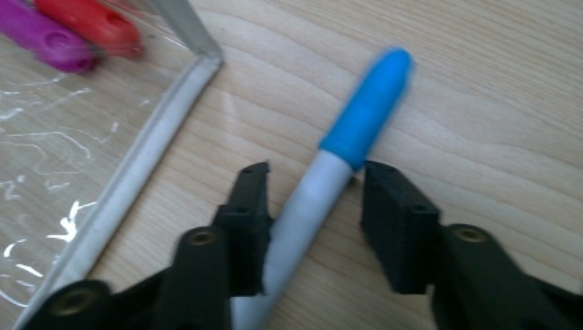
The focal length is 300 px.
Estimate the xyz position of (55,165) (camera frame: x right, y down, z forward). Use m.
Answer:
(-0.097, 0.000, 0.122)

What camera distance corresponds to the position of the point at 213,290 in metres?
0.052

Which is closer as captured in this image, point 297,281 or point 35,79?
point 297,281

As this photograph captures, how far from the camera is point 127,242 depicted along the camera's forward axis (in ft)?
0.376

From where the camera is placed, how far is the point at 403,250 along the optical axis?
0.224 ft

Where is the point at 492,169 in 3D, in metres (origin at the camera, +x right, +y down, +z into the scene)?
(0.075, 0.002, 0.111)

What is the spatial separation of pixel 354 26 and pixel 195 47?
6.5cm

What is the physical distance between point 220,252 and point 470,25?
13.1 cm

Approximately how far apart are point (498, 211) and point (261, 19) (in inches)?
4.74

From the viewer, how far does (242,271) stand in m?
0.071

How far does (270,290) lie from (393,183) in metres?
0.047

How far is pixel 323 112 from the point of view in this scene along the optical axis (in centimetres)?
11.9

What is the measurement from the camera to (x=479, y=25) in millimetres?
122

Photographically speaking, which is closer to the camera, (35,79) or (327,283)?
(327,283)

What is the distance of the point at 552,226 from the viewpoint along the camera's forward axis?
10.5 cm

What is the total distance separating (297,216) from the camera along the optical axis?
0.327 feet

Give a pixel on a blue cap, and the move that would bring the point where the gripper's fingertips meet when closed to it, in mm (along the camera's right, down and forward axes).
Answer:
[367,103], offset (19, -28, -6)
